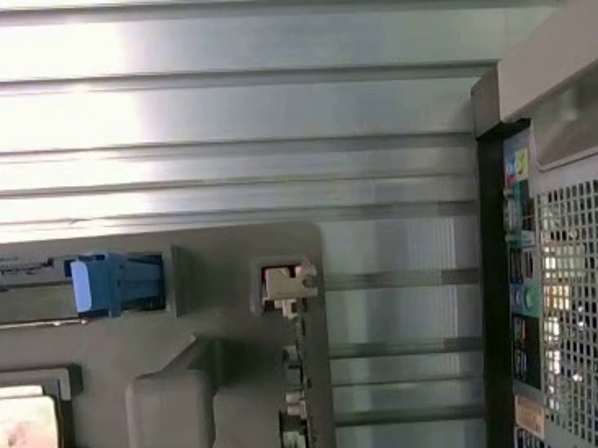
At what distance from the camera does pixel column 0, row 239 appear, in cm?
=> ~36.7 centimetres.
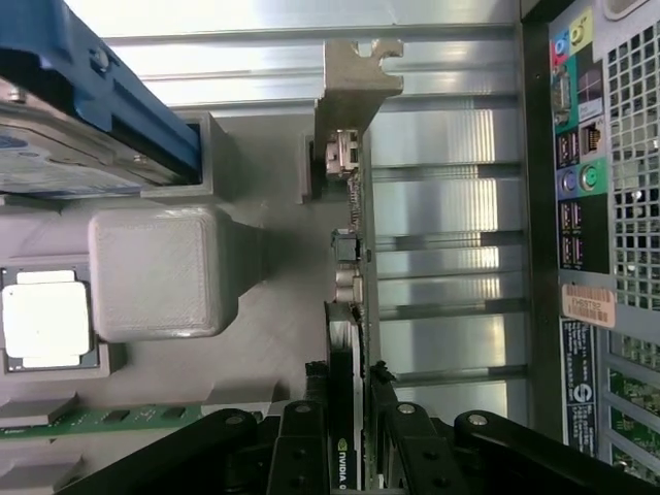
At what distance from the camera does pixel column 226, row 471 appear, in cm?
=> ~9.3 centimetres.
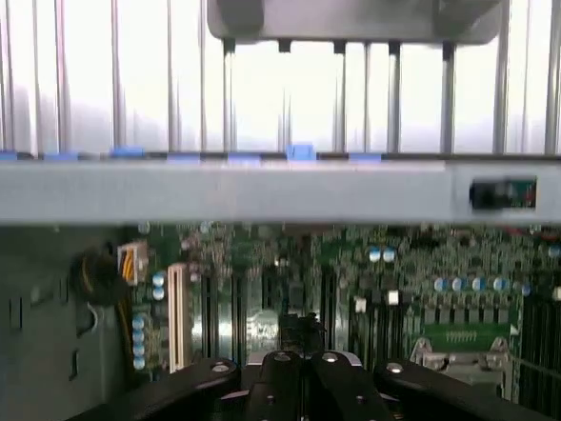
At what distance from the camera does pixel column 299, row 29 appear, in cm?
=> ~26.3 centimetres.
